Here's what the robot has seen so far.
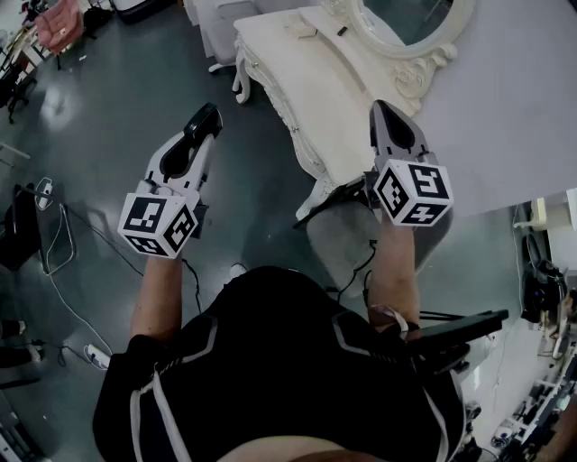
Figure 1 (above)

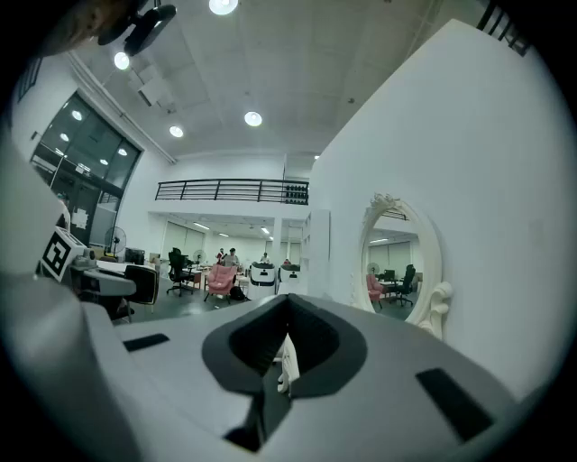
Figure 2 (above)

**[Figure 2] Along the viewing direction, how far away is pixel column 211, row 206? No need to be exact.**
The distance between the camera and pixel column 211, row 206 comes out to 4.3 m.

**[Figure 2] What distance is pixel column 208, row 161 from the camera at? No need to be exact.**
The photo places pixel column 208, row 161 at a depth of 4.9 m.

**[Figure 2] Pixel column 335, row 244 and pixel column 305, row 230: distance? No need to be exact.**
The actual distance between pixel column 335, row 244 and pixel column 305, row 230 is close to 0.8 m.

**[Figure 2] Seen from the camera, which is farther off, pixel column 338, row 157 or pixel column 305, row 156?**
In terms of distance to the camera, between pixel column 338, row 157 and pixel column 305, row 156 the larger belongs to pixel column 305, row 156.

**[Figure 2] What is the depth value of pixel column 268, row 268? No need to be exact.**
Pixel column 268, row 268 lies at roughly 3.0 m from the camera.

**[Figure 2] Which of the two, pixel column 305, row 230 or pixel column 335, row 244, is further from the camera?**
For pixel column 305, row 230 versus pixel column 335, row 244, the deeper object is pixel column 305, row 230.

